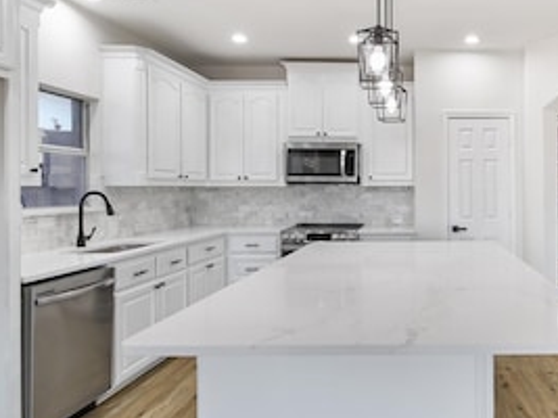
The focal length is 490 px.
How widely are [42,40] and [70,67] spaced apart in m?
0.30

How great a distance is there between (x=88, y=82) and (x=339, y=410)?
3.45 meters

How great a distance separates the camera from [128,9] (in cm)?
423

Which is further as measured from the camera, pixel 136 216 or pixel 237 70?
pixel 237 70

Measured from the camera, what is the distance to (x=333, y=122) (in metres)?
5.02

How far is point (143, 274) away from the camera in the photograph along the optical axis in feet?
12.6

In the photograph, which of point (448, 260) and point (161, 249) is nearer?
point (448, 260)

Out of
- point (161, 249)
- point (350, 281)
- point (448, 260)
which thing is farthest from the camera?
point (161, 249)

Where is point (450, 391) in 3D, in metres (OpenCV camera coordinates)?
(0.58, 0.62, 1.58)

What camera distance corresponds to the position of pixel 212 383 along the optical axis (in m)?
1.81

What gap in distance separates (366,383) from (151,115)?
3.45 m

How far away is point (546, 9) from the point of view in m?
3.34

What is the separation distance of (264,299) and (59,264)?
5.86 ft

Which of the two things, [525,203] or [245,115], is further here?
[245,115]

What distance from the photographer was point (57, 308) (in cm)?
306

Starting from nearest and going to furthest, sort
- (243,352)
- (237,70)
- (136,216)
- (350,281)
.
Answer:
1. (243,352)
2. (350,281)
3. (136,216)
4. (237,70)

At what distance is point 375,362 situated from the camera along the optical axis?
1644mm

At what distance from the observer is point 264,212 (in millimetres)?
5584

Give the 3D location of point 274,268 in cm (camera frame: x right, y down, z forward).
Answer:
(2, 30, 261)

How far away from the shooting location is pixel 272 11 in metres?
3.94

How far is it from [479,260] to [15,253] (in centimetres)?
225

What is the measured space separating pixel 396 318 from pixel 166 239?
124 inches

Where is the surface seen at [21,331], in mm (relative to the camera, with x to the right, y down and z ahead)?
(-1145, 578, 2875)
